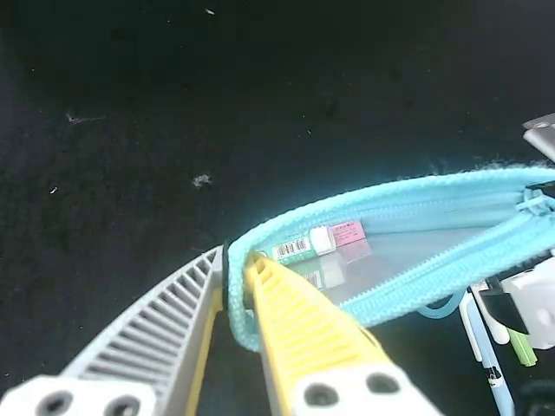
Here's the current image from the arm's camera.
camera depth of pixel (172,347) (inches):
3.6
distance from pixel (156,343) to pixel (327,346) (inches):
1.6
distance from camera to pixel (274,304) (inches):
4.3
